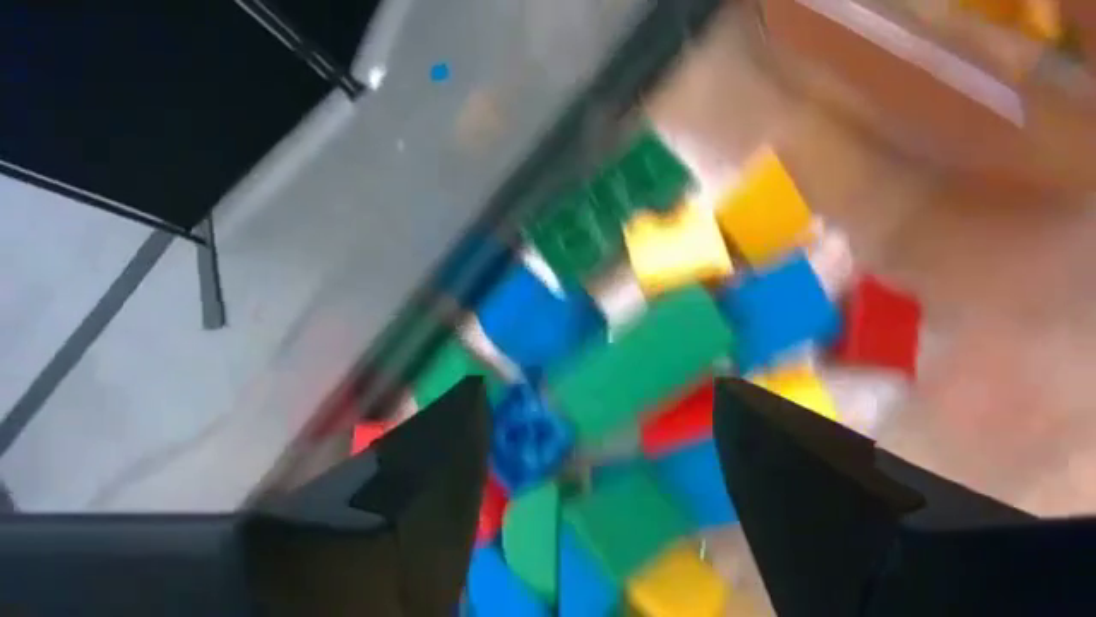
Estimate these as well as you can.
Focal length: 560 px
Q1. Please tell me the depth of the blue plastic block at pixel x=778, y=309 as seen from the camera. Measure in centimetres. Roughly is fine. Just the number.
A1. 18

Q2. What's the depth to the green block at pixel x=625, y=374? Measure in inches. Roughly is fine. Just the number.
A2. 7

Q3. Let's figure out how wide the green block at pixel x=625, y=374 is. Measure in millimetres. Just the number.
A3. 25

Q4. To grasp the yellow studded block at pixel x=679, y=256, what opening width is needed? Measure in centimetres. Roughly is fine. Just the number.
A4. 3

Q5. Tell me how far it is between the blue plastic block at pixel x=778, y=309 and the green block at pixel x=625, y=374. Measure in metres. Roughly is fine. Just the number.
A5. 0.05

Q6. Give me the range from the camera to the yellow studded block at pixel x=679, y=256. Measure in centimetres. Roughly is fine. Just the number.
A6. 19

